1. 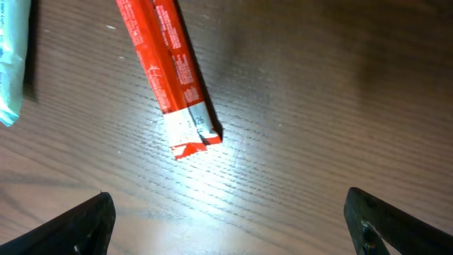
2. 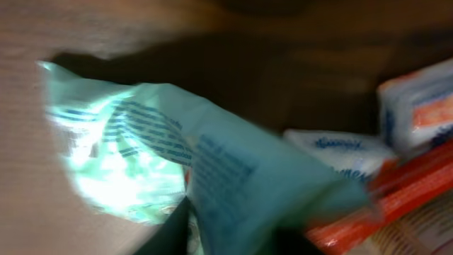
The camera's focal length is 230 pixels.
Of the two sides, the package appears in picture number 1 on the left.
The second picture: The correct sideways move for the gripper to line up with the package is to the right.
